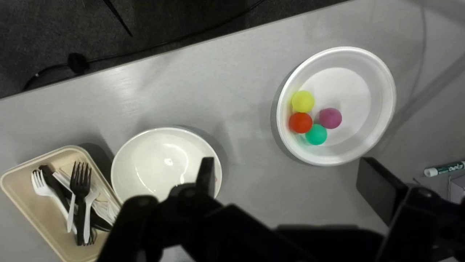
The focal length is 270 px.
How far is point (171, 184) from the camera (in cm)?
49.7
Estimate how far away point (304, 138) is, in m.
0.52
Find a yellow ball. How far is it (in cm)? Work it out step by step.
Location: (303, 101)
Edges: (290, 101), (314, 101)
Apparent size = 314 - 290 = 24 px
Real size ≈ 4.0 cm
Distance = focal length × real size / apparent size = 270 × 4.0 / 24 = 45.0 cm
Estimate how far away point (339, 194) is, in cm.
58.1
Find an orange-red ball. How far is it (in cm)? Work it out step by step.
Location: (301, 123)
Edges: (288, 122), (312, 122)
Apparent size = 312 - 288 = 24 px
Real size ≈ 4.3 cm
Distance = focal length × real size / apparent size = 270 × 4.3 / 24 = 48.4 cm
